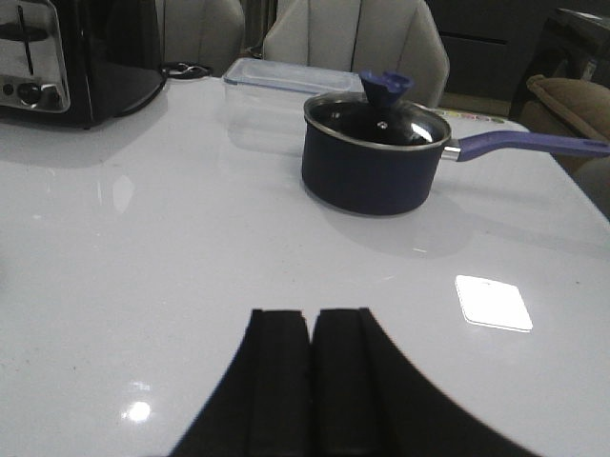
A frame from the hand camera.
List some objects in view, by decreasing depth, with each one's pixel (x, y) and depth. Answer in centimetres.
1. beige chair: [207, 32], 147.4 cm
2. beige chair: [580, 109], 137.0 cm
3. brown cushion: [584, 106], 136.5 cm
4. beige chair: [402, 36], 127.2 cm
5. black silver toaster: [77, 63], 57.5 cm
6. dark blue saucepan: [371, 152], 48.3 cm

